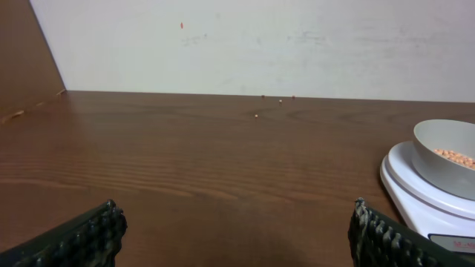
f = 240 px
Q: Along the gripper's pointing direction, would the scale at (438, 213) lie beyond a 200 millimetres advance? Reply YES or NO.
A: NO.
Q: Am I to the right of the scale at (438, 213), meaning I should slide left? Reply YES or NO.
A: NO.
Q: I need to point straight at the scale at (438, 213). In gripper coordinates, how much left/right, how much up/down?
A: Right by 221 millimetres and down by 124 millimetres.
